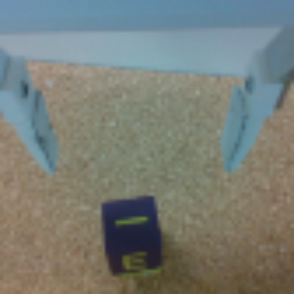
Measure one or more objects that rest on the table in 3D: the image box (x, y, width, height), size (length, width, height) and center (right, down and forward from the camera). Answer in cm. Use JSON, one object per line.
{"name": "dark purple cube", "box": [102, 196, 59, 80], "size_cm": [3.4, 3.3, 7.4], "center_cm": [-0.9, 6.9, 25.1]}

